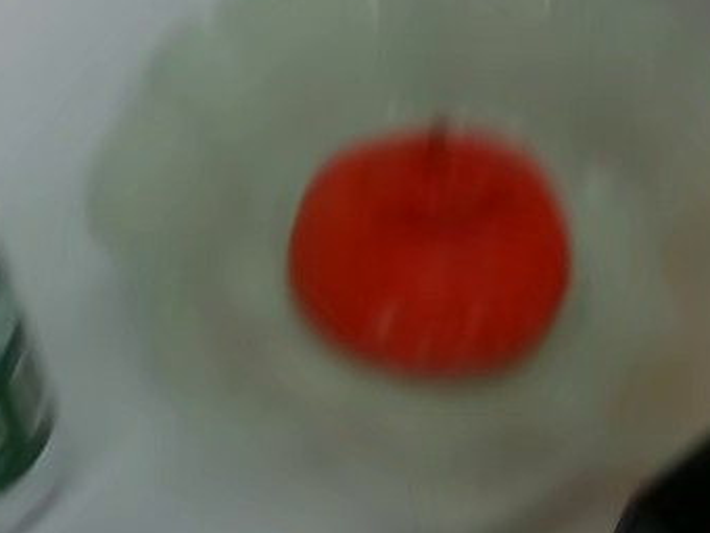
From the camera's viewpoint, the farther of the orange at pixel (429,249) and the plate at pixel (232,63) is the plate.
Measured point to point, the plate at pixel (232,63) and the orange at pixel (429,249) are 10 cm apart.
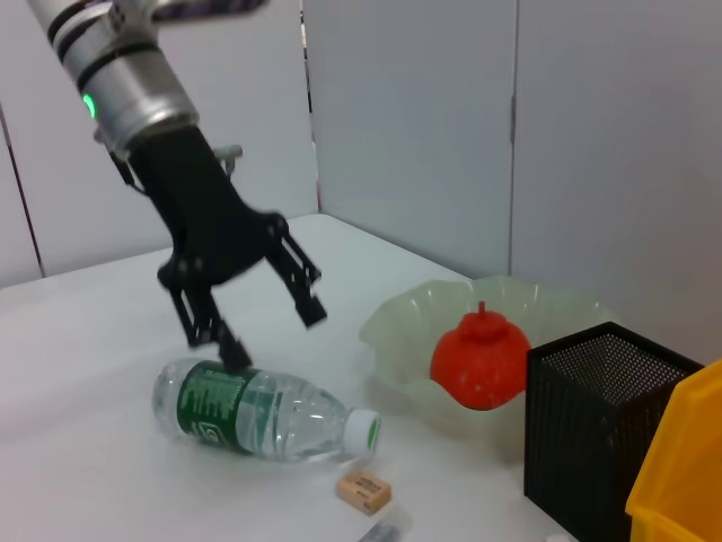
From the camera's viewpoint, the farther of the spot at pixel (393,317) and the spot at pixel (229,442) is the spot at pixel (393,317).
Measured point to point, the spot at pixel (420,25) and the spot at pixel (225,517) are 56 cm apart.
